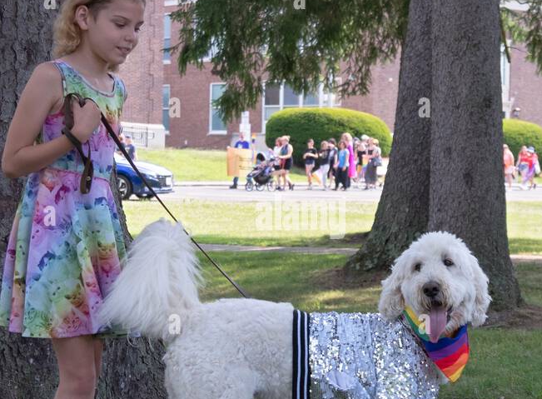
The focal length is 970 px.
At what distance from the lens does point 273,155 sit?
32026mm

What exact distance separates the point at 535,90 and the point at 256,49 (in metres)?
44.2

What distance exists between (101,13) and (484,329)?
6.00 m

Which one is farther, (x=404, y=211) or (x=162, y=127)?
(x=162, y=127)

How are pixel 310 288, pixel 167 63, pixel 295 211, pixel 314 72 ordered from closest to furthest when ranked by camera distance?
pixel 310 288 < pixel 314 72 < pixel 295 211 < pixel 167 63

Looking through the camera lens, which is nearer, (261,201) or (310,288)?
(310,288)

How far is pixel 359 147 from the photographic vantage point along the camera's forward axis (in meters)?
36.3

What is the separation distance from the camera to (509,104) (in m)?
54.1

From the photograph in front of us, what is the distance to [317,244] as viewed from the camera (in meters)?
15.9

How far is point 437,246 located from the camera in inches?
149

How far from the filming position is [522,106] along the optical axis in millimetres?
54989

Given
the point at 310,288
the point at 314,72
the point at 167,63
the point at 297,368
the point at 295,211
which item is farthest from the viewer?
the point at 167,63

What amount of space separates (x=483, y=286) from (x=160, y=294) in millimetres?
1290

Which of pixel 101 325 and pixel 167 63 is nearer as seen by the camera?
pixel 101 325

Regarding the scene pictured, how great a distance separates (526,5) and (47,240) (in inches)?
480

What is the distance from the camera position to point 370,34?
14.5 metres

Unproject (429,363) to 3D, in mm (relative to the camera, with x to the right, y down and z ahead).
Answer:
(623, 646, 3764)

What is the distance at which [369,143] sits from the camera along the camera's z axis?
120 ft

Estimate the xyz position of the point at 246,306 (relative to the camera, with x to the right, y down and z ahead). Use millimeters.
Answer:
(-94, 416, 3764)

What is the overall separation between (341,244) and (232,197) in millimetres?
11971

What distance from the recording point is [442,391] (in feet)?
21.4

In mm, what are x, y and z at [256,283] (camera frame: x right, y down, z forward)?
(-182, 1027, 11776)

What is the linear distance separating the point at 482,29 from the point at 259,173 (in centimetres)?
2200
